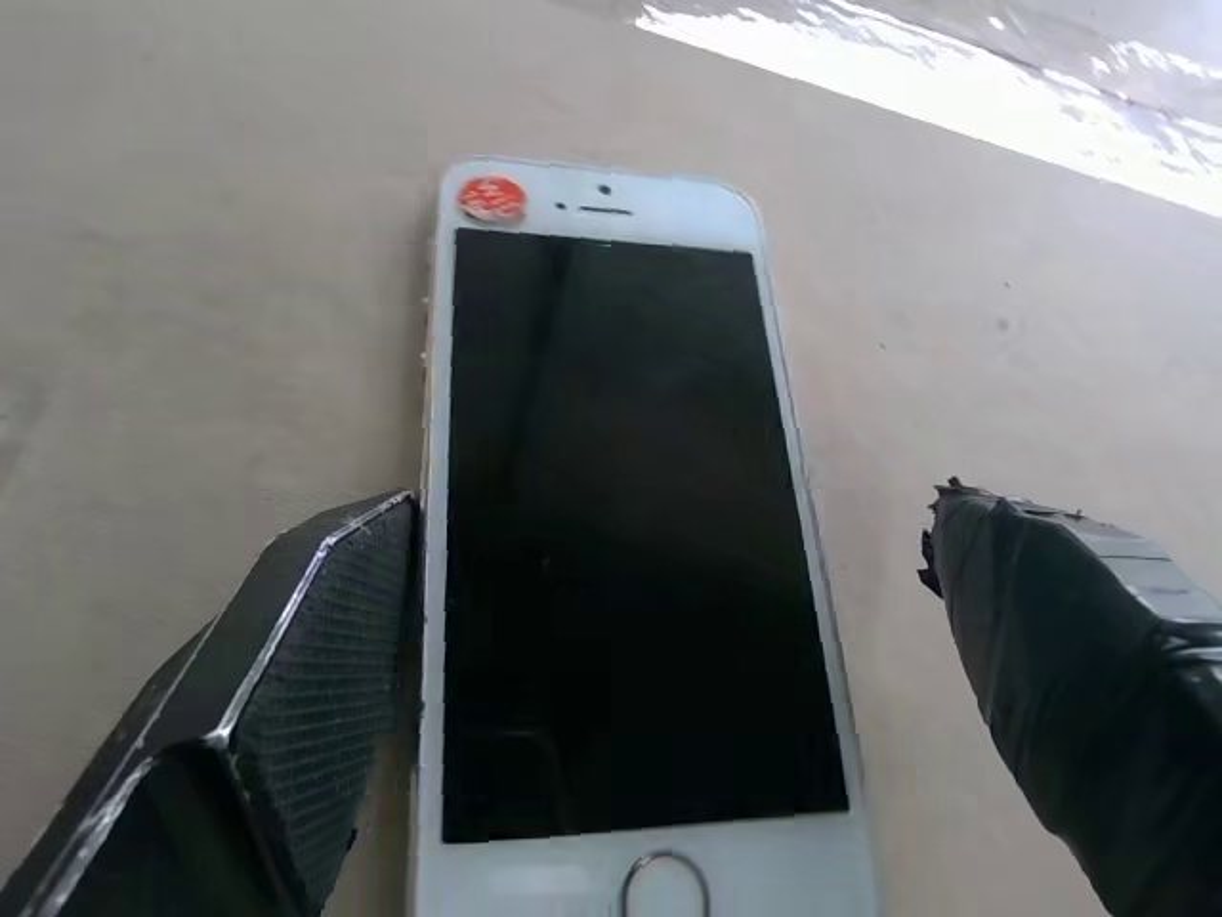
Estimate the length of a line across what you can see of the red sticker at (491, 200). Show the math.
Physical size ≈ 1.1 cm
Edges: (459, 200), (526, 200)
Size in the image = 526 − 459 = 67 px
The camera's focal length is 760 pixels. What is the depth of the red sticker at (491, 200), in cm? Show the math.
Depth = focal length × physical size ÷ size in the image = 760 × 1.1 ÷ 67 = 12.5 cm
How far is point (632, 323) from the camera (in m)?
0.123
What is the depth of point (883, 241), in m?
0.155
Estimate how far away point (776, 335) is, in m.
0.130
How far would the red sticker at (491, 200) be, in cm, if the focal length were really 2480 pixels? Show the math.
Depth = focal length × physical size ÷ size in the image = 2480 × 1.1 ÷ 67 = 40.7 cm
